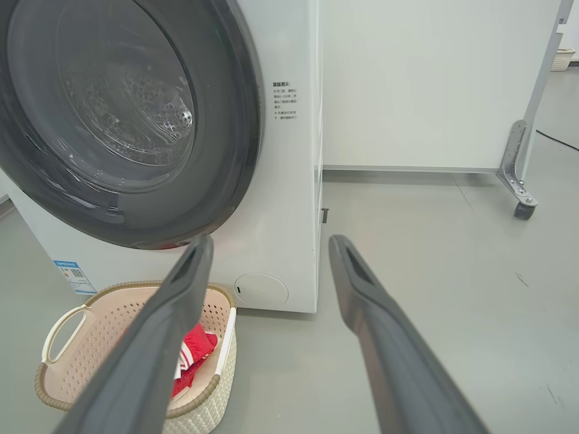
So is point (253, 97) further from the camera than 25 centimeters, would you say? yes
How far into the scene is point (152, 141), counting from the camera? 43.6 centimeters or so.
What is the Euclidean distance between point (502, 37) and point (31, 173)? My estimate is 105.6 centimeters.
